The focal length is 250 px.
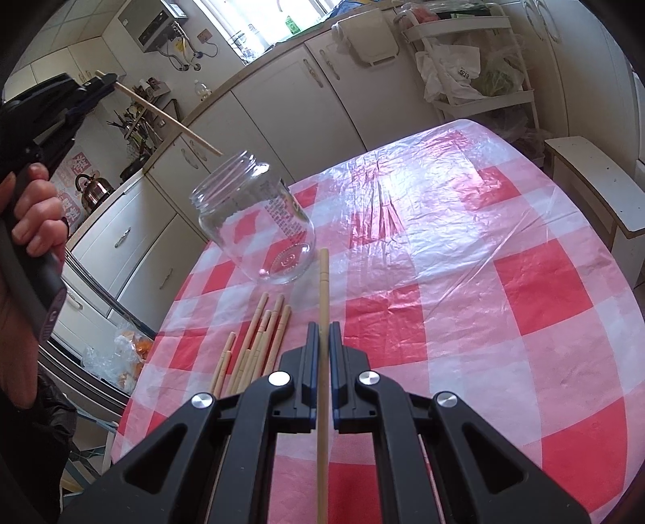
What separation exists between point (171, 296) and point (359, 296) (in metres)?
1.31

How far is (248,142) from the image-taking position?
3.231ft

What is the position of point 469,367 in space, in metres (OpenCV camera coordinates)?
(0.075, 0.051, 0.106)

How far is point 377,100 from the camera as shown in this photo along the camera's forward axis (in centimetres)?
77.7

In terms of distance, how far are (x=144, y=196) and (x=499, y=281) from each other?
5.080 feet

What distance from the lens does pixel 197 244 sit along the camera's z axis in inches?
55.43

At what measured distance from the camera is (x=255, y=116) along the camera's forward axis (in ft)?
2.92

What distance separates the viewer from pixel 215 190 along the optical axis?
0.18m

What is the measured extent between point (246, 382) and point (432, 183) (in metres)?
0.25

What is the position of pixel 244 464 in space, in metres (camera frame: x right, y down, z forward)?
(-0.019, 0.047, 0.044)

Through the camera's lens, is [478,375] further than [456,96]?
No

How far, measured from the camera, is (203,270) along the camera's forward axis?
14.35 inches

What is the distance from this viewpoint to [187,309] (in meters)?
0.31

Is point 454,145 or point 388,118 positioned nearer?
point 454,145

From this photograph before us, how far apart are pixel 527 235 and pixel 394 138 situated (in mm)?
929

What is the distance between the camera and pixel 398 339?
0.14m

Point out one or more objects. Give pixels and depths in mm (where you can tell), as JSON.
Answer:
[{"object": "empty glass jar", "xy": [254, 226]}, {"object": "white stool", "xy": [593, 181]}, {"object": "red-and-white checked tablecloth", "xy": [464, 262], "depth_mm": 150}]
